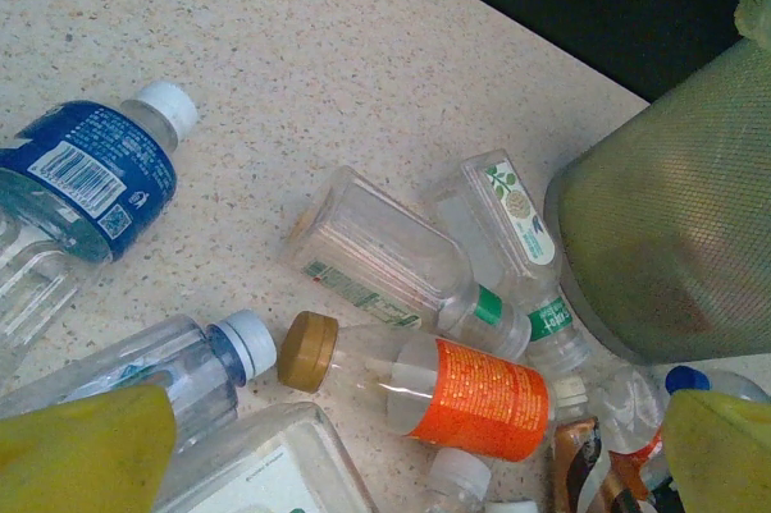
**Suppose the gripper grabbed at its current spot and missed the blue-labelled white-capped bottle at 86,173; from the camera's view, was the miss to the left or right of the blue-labelled white-capped bottle at 86,173?**
right

**If the blue-labelled white-capped bottle at 86,173 were pushed a little toward the right edge of the frame, would it get farther from the centre?**
no

